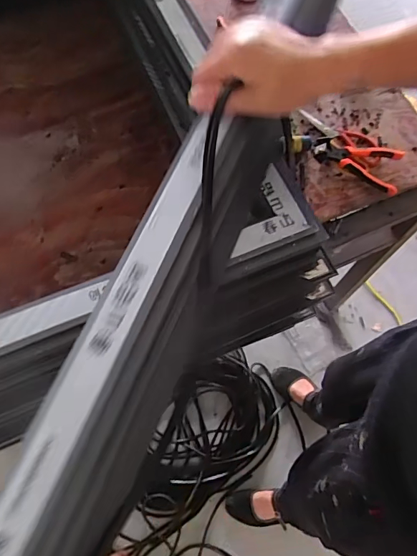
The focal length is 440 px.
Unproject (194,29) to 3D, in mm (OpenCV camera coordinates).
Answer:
(-17, -300, 532)

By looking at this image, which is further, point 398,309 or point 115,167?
point 398,309

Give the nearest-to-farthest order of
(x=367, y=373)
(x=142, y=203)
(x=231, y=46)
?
(x=231, y=46)
(x=367, y=373)
(x=142, y=203)

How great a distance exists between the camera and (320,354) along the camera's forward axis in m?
1.457

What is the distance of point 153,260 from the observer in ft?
1.088

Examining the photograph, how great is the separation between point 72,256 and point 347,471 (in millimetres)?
537

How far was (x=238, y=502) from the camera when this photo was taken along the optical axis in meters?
1.255

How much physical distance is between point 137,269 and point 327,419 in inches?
40.06

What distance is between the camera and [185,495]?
1274 millimetres

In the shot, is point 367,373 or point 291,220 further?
point 367,373

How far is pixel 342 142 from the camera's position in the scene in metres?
0.857

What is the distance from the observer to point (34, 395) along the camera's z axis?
18.11 inches

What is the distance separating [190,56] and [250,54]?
0.194 m

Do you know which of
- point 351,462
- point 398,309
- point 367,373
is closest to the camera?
point 351,462

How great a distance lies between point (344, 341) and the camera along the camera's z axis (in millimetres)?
1482

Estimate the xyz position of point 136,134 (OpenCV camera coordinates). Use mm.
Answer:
(-139, -277, 848)

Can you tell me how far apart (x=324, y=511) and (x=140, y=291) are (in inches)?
19.44

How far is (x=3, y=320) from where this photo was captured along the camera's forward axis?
1.279ft

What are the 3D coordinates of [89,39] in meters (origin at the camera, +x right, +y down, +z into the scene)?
(-0.250, -0.503, 0.930)

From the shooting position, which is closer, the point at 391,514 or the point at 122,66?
the point at 391,514

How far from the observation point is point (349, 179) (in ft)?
2.739

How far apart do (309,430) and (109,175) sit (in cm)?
98.1

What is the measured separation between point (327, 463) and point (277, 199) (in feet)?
1.356
